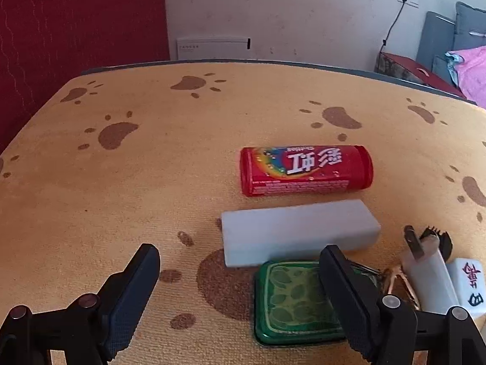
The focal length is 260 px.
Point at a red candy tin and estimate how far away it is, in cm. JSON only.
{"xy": [269, 170], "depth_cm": 15.8}
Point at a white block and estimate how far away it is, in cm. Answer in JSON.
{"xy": [262, 235], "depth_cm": 13.8}
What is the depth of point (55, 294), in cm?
11.8
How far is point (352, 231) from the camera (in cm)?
13.9
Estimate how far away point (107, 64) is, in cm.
55.0
